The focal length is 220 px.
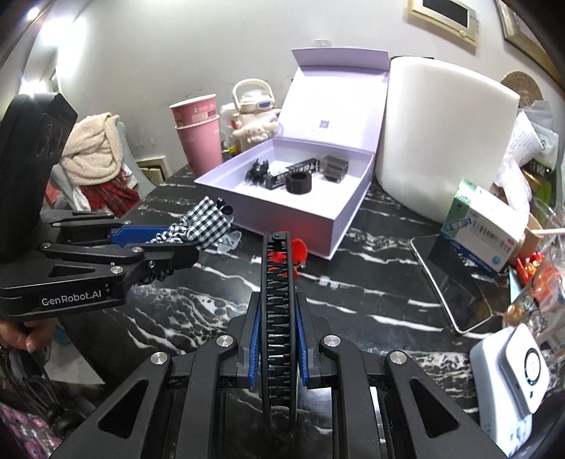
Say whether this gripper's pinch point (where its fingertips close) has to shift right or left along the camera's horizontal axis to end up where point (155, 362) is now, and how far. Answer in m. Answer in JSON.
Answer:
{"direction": "left", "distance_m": 0.044}

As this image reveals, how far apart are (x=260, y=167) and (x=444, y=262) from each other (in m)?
0.34

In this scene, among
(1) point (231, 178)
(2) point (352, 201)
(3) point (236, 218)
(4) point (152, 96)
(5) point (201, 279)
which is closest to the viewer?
(5) point (201, 279)

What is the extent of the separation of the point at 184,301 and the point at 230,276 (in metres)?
0.06

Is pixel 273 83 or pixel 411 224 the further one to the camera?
pixel 273 83

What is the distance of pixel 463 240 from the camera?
0.22 meters

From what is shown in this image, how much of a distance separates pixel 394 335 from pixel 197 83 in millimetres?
928

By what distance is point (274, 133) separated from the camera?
0.43 meters

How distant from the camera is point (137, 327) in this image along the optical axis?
0.19 metres

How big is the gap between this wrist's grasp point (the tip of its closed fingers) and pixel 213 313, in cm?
11.1

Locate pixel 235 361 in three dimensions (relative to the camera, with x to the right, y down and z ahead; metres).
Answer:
(-0.016, 0.045, 0.071)

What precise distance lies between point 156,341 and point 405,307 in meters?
0.26

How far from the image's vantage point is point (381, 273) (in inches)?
9.01

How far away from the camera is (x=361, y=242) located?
26.8cm

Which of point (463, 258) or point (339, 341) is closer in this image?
point (339, 341)

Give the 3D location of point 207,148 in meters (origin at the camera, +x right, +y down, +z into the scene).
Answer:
(-0.129, -0.167, 0.353)

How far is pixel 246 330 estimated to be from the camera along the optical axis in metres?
0.09

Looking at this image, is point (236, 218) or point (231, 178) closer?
point (236, 218)

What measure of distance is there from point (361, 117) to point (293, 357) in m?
0.42

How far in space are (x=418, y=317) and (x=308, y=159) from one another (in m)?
0.33

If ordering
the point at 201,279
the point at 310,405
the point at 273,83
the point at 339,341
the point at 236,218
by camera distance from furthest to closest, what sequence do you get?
the point at 273,83, the point at 236,218, the point at 201,279, the point at 310,405, the point at 339,341

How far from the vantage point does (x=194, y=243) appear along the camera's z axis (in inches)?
5.96

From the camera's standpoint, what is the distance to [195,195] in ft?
1.29

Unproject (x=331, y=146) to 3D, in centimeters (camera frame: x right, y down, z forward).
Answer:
(10.0, -17.9, 37.8)

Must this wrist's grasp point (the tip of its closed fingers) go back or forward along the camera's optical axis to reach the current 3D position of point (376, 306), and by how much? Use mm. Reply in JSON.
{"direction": "forward", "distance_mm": 70}

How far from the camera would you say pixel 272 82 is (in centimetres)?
56.7

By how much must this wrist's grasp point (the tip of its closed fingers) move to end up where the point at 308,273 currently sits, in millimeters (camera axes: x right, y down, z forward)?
(32, 0, 110)
